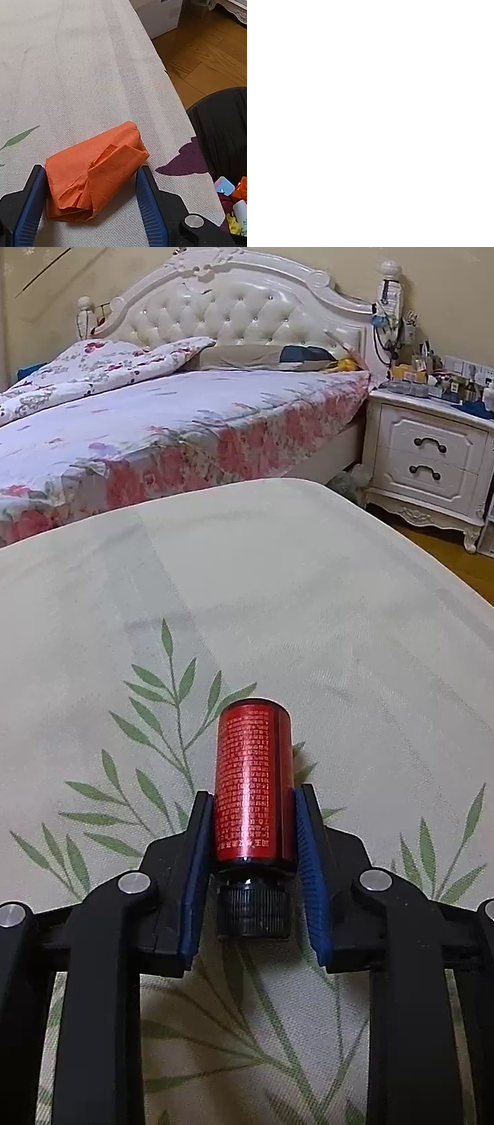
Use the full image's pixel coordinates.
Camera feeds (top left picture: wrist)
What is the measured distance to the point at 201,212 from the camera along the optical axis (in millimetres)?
122

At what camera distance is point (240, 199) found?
0.845 ft

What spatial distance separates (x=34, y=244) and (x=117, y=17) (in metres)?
0.20

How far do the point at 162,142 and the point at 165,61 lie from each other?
1.07m

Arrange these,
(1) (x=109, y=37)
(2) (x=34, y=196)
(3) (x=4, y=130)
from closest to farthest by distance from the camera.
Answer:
(2) (x=34, y=196), (3) (x=4, y=130), (1) (x=109, y=37)

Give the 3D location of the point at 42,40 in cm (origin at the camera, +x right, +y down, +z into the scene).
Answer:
(-6.5, -6.8, 19.5)

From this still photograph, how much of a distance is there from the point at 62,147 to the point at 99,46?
0.09 meters

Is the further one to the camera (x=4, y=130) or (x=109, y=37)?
(x=109, y=37)

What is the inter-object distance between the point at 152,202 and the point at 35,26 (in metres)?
0.18

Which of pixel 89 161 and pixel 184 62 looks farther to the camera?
pixel 184 62

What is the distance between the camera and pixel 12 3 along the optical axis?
233mm

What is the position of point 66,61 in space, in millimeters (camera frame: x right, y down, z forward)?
(-41, -45, 180)

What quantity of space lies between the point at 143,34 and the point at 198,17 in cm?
143.6

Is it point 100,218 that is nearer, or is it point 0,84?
point 100,218

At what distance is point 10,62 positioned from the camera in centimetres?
17.6

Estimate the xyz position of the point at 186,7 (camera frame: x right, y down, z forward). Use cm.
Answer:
(39.6, -69.3, 141.2)

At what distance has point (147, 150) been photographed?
14.1 centimetres

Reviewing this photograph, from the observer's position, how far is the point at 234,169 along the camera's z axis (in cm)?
28.3

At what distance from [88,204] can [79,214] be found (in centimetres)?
1.0

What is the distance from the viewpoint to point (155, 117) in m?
0.15

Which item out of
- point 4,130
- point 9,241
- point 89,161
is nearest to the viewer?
point 9,241

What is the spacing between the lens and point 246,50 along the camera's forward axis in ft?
4.27

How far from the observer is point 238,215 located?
9.56 inches
